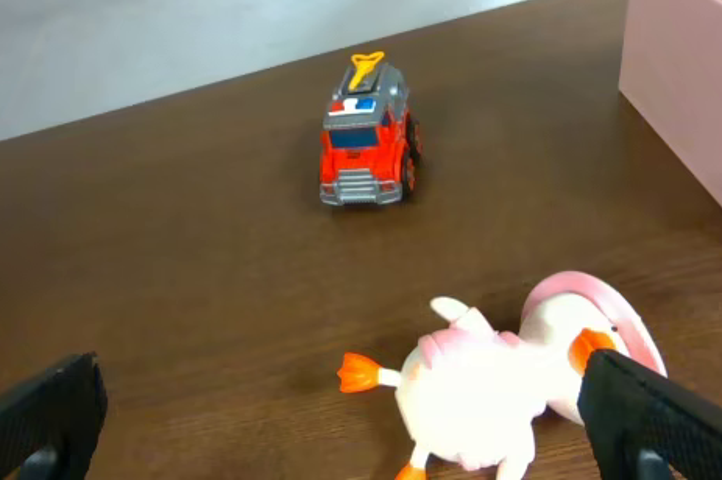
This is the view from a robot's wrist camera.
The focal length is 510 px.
What's the left-right separation from the fingertips to the red toy fire truck?
1.6 cm right
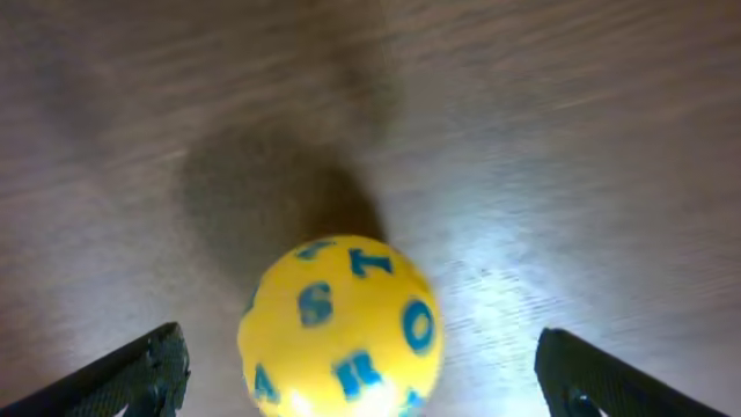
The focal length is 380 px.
What's the left-right separation from the fingertips to the ball?
0.6 cm left
